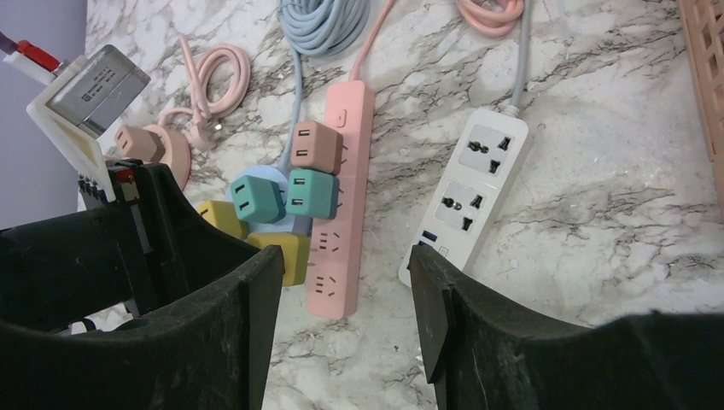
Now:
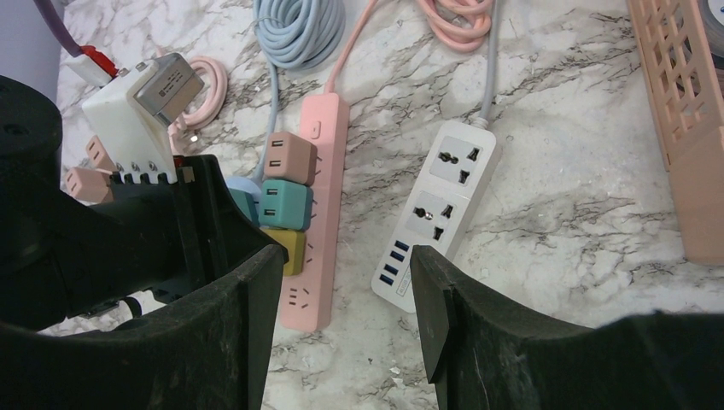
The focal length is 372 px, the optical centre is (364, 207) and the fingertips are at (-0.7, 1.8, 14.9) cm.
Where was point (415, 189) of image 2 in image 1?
[443, 179]
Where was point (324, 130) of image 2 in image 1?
[350, 118]
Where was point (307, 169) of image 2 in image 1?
[333, 158]
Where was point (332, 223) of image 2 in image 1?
[358, 212]
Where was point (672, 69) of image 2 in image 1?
[722, 53]
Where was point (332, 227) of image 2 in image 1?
[358, 216]
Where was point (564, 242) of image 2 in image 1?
[597, 233]
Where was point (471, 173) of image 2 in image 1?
[502, 163]
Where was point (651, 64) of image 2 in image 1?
[697, 47]
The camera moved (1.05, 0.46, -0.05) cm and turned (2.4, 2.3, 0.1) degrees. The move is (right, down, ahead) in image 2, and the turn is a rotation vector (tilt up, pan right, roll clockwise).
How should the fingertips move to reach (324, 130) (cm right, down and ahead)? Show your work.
Same point in image 1: (350, 118)
Lens distortion: small
With the camera's turn undone = (350, 118) rotated by (-2.4, -2.3, -0.1) degrees = (335, 134)
Disparity in x = 335 - 324 = 11 px
Pixels from centre = 335 - 364 = -29 px
Depth = (focal length × move right - pixels from centre × move ahead) / disparity = (372 × 1.05 - (-29) × (-0.05)) / 11 = (390.6 - 1.45) / 11 = 389.15 / 11 = 35.4 cm
Right of the camera = (x - centre x) × depth / focal length = (324 - 364) × 35.4 / 372 = -3.8 cm
Down from the camera = (y - centre y) × depth / focal length = (130 - 207) × 35.4 / 372 = -7.3 cm
From the fingertips = (right, down, depth) - fingertips = (-3.8, -7.3, 35.4) - (-0.7, 1.8, 14.9) = (-3.1, -9.1, 20.5) cm
Between the fingers? no
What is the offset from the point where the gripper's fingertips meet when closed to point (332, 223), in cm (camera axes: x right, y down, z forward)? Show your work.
Same point in image 1: (358, 212)
Lens distortion: small
With the camera's turn undone = (358, 212) rotated by (-2.4, -2.3, -0.1) degrees = (343, 228)
Disparity in x = 343 - 332 = 11 px
Pixels from centre = 343 - 364 = -21 px
Depth = (focal length × move right - pixels from centre × move ahead) / disparity = (372 × 1.05 - (-21) × (-0.05)) / 11 = (390.6 - 1.05) / 11 = 389.55 / 11 = 35.4 cm
Right of the camera = (x - centre x) × depth / focal length = (332 - 364) × 35.4 / 372 = -3.0 cm
Down from the camera = (y - centre y) × depth / focal length = (223 - 207) × 35.4 / 372 = 1.5 cm
From the fingertips = (right, down, depth) - fingertips = (-3.0, 1.5, 35.4) - (-0.7, 1.8, 14.9) = (-2.3, -0.3, 20.5) cm
Between the fingers? no
